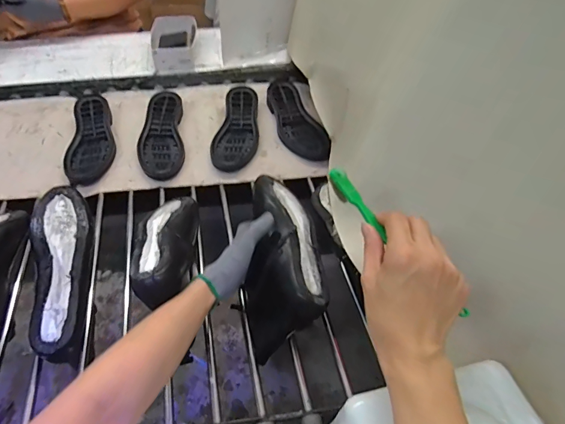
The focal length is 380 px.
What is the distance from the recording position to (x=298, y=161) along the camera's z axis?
2.582 feet

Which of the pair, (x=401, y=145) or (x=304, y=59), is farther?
(x=304, y=59)

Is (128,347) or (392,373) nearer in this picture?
(392,373)

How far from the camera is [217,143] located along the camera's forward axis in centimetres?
79.8

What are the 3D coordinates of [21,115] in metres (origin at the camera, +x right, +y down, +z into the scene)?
(-0.608, -0.224, 0.848)

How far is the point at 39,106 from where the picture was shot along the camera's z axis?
872 millimetres

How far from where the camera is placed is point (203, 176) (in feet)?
2.436

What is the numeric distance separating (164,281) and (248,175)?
331mm

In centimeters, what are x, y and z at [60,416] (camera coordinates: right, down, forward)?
(-17.0, 15.6, 28.1)

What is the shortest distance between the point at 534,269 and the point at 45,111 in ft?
3.187

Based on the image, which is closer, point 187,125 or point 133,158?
point 133,158

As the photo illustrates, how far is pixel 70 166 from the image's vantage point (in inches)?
28.83

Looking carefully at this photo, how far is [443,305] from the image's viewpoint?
0.303 metres

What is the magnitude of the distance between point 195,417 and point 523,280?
1.665 ft

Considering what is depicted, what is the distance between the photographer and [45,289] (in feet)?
1.648

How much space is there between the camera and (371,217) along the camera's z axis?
36.7 cm

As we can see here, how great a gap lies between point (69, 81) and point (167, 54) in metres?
0.254

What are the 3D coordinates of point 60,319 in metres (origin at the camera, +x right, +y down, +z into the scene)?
(-0.297, 0.144, 0.490)

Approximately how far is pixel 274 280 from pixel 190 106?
542 mm

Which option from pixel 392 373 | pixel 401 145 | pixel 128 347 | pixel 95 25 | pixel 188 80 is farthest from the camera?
pixel 95 25

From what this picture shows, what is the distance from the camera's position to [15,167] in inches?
28.81

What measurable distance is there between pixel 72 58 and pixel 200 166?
0.544 metres

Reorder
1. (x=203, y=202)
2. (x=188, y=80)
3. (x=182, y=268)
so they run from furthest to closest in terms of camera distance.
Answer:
(x=188, y=80) → (x=203, y=202) → (x=182, y=268)
